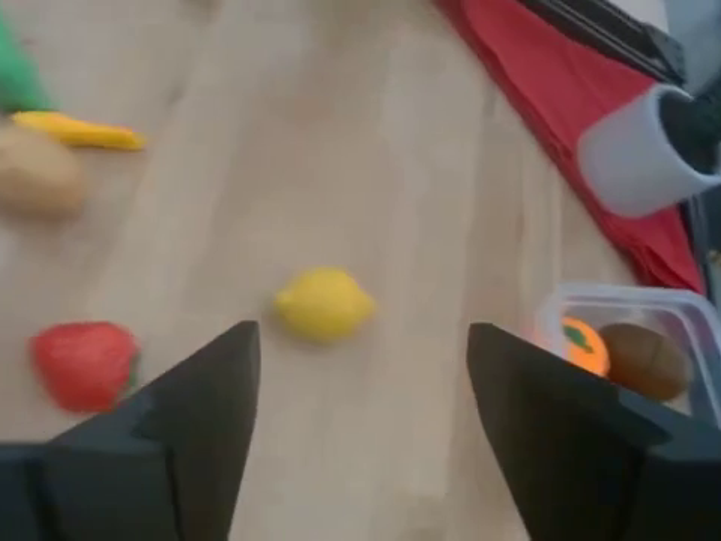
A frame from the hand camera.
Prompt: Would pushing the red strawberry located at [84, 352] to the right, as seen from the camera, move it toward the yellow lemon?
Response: Yes.

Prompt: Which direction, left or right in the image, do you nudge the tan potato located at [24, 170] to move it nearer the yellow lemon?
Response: Right.

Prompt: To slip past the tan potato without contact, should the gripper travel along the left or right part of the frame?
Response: Right.

